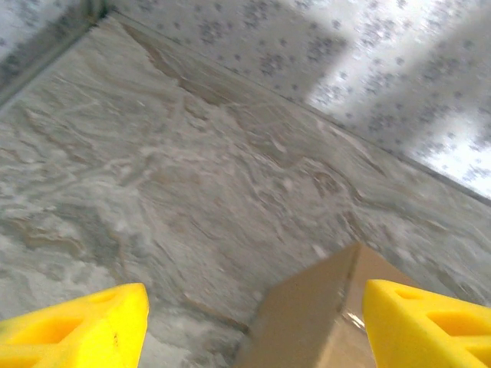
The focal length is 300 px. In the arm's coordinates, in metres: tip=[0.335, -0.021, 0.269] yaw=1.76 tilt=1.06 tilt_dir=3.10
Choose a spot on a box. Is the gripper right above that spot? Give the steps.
Box: pixel (308, 326)
Where the gripper would land: (155, 349)
Gap right in the picture ≈ 0.089 m
Gap up in the picture ≈ 0.009 m
Picture right, in the arm's axes = (cos(yaw), sin(yaw)) = (cos(1.76), sin(1.76)) = (-0.188, 0.982)
Picture up, in the arm's axes = (-sin(yaw), cos(yaw)) = (-0.982, -0.188)
Move = gap right * picture right + gap up * picture up = 0.089 * (-0.188, 0.982) + 0.009 * (-0.982, -0.188) = (-0.026, 0.086) m
New position = tip + move = (0.335, -0.021) + (-0.026, 0.086) = (0.309, 0.065) m
Distance to move = sqrt((-0.026)^2 + 0.086^2) = 0.090 m
Lined up (within 0.02 m)? 0.090 >= 0.02, so no
